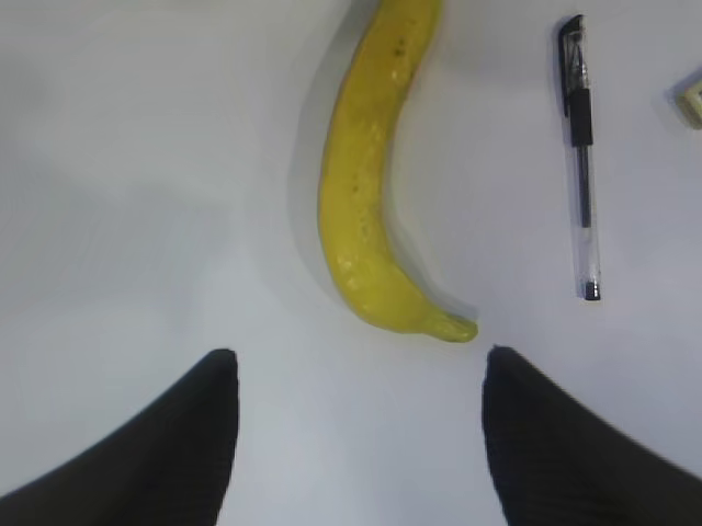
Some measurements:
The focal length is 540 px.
If this photo were mirrored by mistake, on which side of the banana at (376, 289) would the pen at (572, 37) appear, right or left? left
If you swept your gaze across the photo from one side edge to the other, which edge, left or right, should you start from to reach the pen at (572, 37) as late as possible? left
